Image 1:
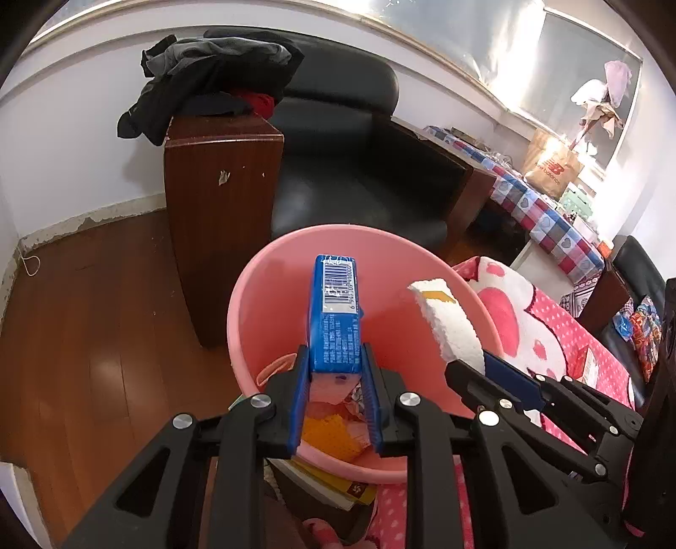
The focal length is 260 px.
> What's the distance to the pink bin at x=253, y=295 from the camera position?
0.187m
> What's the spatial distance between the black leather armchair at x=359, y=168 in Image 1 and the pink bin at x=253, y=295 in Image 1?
0.817m
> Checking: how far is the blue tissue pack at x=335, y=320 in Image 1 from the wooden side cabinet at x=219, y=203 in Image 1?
0.338m
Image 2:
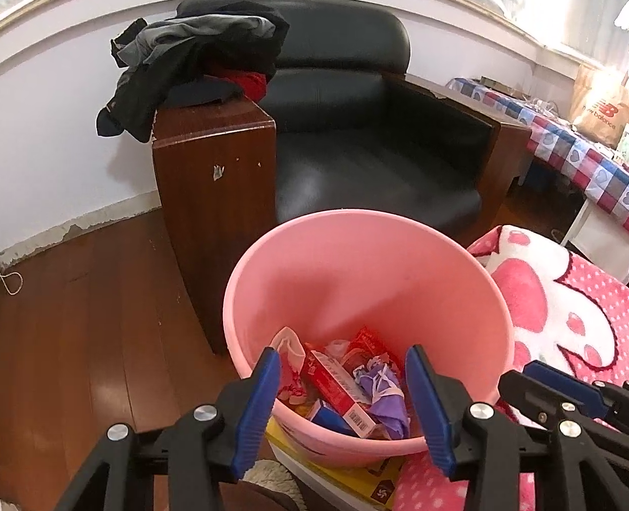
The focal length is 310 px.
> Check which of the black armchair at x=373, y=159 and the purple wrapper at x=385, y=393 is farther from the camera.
the black armchair
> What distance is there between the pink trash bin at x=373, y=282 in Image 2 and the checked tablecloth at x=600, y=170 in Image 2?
1.241m
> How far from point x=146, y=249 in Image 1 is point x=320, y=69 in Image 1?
0.931m
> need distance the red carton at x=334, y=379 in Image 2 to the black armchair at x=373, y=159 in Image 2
0.640m
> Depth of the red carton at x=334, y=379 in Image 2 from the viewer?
0.321m
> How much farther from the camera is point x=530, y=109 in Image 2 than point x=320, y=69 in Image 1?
0.410m
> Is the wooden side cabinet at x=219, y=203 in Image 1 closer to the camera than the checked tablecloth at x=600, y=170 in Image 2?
yep
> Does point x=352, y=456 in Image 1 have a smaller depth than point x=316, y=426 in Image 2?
nope
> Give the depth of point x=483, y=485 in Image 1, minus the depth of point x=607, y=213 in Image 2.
-0.794m
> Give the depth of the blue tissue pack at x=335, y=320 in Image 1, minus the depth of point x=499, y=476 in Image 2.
0.082m
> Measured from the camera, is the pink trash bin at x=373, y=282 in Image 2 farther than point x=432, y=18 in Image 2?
nope
